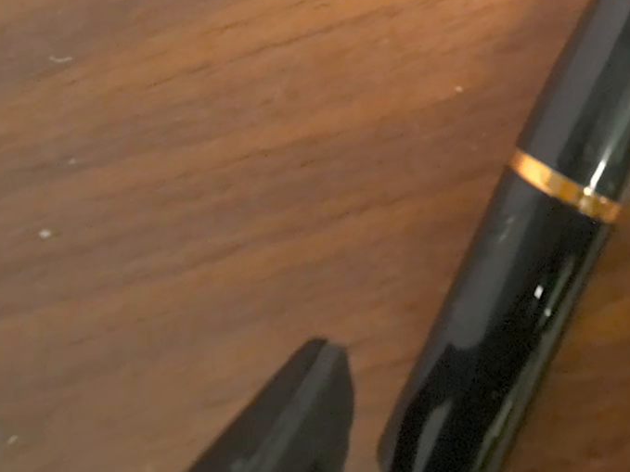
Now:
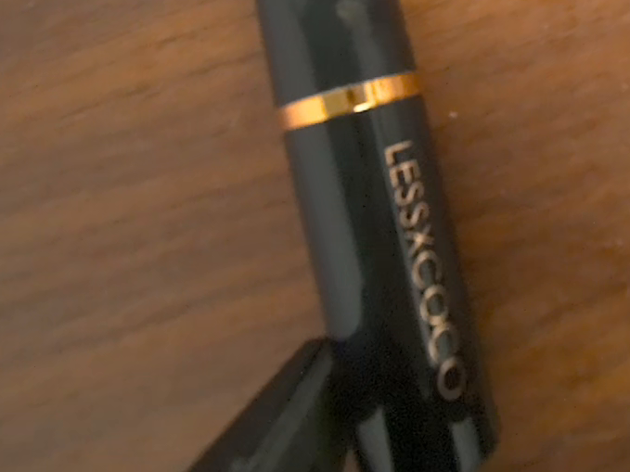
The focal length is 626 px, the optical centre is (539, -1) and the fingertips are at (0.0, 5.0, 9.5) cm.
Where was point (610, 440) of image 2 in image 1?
[590, 379]
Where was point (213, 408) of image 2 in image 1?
[252, 336]
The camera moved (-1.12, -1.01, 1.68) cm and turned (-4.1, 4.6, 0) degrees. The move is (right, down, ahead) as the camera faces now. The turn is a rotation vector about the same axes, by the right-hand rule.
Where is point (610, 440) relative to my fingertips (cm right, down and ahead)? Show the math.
Same point in image 1: (590, 379)
Lens distortion: small
Without the rotation = (590, 379) rotated by (4.1, -4.6, 0) degrees = (539, 319)
Parallax in y = 319 - 440 = -121 px
Pixels from centre = 319 - (-1) = 320 px
Depth = (focal length * move down - pixels from centre * move ahead) / parallax = (626 * (-1.01) - 320 * 1.68) / (-121) = (-632.26 - 537.6) / (-121) = -1169.86 / (-121) = 9.7 cm
Right of the camera: about 1.1 cm
Down from the camera: about 6.4 cm
Offset = (right, down, depth) - fingertips = (1.1, 6.4, 9.7) - (0.0, 5.0, 9.5) = (1.1, 1.4, 0.2) cm
If I closed now, would that point be between the fingertips? maybe
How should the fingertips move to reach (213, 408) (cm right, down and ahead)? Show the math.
Same point in image 1: (252, 336)
Lens distortion: small
Without the rotation = (252, 336) rotated by (4.1, -4.6, 0) degrees = (200, 292)
Parallax in y = 292 - 408 = -116 px
Pixels from centre = 292 - (-1) = 293 px
Depth = (focal length * move down - pixels from centre * move ahead) / parallax = (626 * (-1.01) - 293 * 1.68) / (-116) = (-632.26 - 492.24) / (-116) = -1124.5 / (-116) = 9.7 cm
Right of the camera: about -5.0 cm
Down from the camera: about 5.9 cm
Offset = (right, down, depth) - fingertips = (-5.0, 5.9, 9.7) - (0.0, 5.0, 9.5) = (-5.0, 0.9, 0.2) cm
If I closed now, would that point be between the fingertips? no
